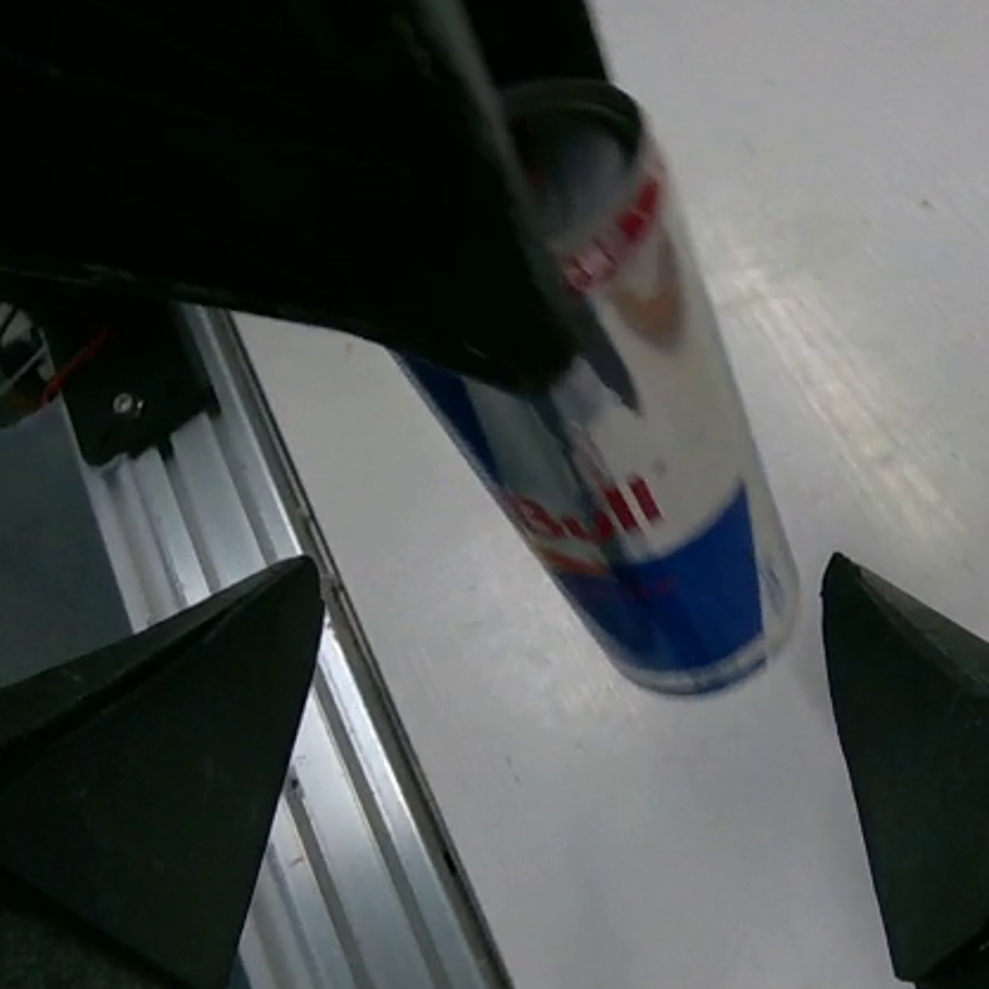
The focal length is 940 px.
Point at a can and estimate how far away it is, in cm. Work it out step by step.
Position in the image: (624, 470)
Edge pixels: (457, 442), (725, 353)
Size in the image = √((725 − 457)² + (442 − 353)²) = 282 px
Real size ≈ 4.7 cm
Distance from the camera = focal length × real size ÷ size in the image = 940 × 4.7 ÷ 282 = 15.7 cm
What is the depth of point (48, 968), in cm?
7.8
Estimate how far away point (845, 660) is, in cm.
13.2
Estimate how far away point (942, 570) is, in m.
0.33
